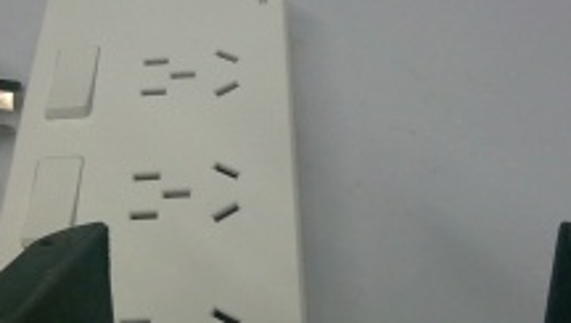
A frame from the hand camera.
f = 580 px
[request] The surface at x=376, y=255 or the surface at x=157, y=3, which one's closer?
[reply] the surface at x=376, y=255
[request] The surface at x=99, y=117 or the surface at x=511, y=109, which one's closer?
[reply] the surface at x=99, y=117
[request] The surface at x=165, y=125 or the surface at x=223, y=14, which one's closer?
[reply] the surface at x=165, y=125
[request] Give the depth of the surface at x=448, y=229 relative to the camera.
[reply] about 178 mm
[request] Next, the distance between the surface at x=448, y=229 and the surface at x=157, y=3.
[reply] about 124 mm
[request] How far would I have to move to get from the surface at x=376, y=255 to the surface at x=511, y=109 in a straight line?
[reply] about 76 mm
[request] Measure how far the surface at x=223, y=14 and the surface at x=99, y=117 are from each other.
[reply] about 56 mm
